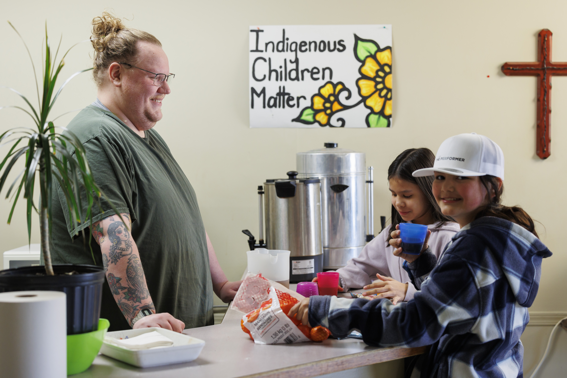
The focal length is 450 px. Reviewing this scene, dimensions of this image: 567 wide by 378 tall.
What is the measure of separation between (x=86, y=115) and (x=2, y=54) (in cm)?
146

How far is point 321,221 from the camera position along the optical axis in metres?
1.89

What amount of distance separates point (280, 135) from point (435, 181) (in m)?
1.43

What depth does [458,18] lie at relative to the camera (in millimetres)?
2428

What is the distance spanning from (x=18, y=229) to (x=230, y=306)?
162cm

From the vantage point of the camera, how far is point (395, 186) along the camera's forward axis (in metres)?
1.62

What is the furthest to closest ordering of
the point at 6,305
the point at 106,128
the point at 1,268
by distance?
1. the point at 1,268
2. the point at 106,128
3. the point at 6,305

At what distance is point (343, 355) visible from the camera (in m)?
0.92

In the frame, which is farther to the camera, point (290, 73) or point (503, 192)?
point (290, 73)

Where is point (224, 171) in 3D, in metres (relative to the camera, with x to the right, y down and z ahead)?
(-0.32, -0.10, 2.43)

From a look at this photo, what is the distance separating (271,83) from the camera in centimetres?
239

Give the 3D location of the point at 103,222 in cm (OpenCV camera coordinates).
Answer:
(-44, 8, 109)

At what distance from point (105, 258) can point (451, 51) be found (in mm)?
2114

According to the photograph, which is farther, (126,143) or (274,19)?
(274,19)

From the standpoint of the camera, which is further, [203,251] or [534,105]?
[534,105]

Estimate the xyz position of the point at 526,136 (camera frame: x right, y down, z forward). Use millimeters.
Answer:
(1335, -286, 2457)

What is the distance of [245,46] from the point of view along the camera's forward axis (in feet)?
7.86

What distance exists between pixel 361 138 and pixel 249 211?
73cm

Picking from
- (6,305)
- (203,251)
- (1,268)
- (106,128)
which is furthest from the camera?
(1,268)

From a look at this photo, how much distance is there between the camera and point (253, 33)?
238cm

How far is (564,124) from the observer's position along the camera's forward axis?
8.06 ft

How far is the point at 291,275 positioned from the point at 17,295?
1.15 metres

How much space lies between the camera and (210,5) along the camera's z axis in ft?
7.77
